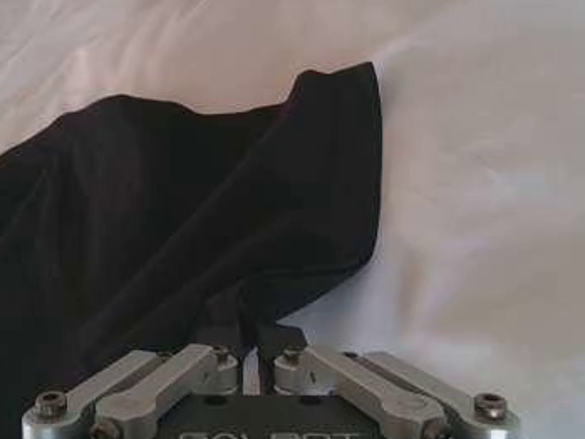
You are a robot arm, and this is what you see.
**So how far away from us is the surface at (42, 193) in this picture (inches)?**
13.7in

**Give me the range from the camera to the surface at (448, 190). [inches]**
10.4in

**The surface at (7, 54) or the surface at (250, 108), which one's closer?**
The surface at (250, 108)

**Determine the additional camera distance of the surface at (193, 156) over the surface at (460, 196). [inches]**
2.3in

